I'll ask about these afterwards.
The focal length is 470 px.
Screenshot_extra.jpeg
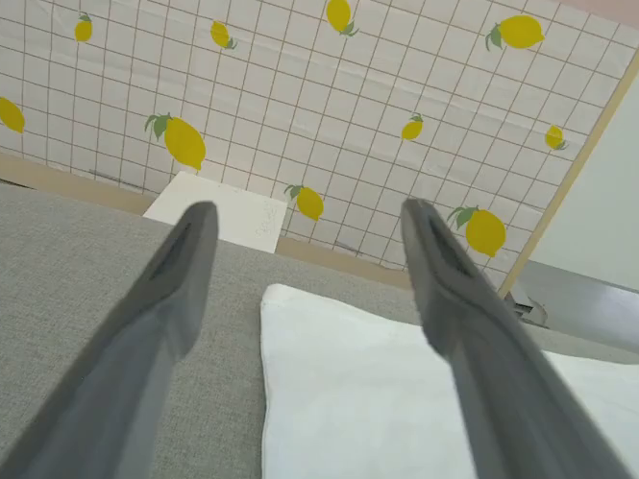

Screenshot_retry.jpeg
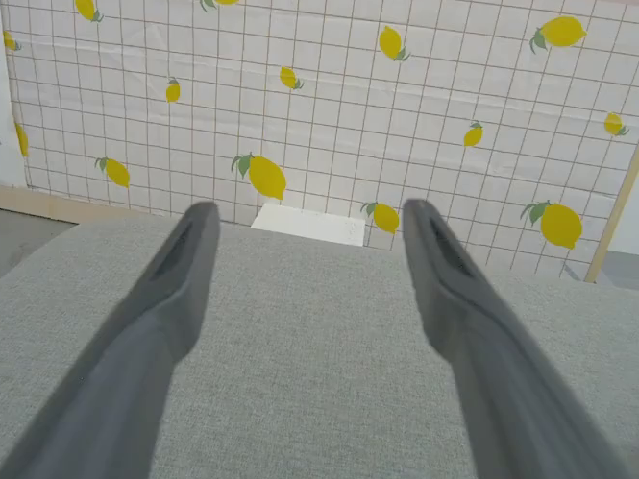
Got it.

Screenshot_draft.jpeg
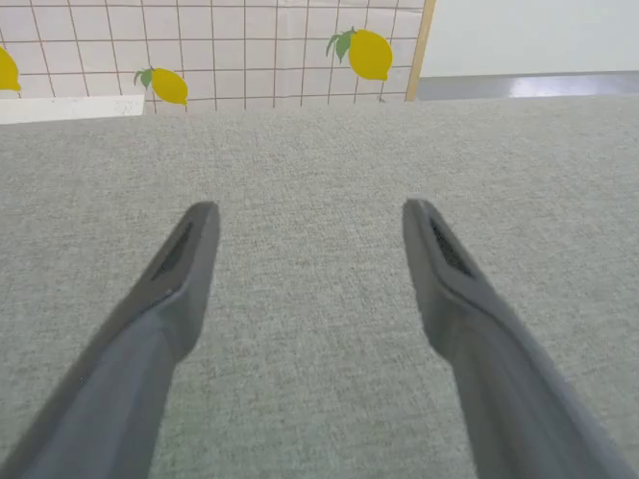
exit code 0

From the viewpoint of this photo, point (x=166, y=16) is 66.4 cm away.
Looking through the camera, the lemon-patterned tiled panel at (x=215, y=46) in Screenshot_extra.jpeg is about 77.4 cm away.
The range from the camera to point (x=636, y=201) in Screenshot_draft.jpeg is 22.9 cm.
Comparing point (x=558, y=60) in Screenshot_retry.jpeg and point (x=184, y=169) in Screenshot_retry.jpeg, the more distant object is point (x=184, y=169) in Screenshot_retry.jpeg.
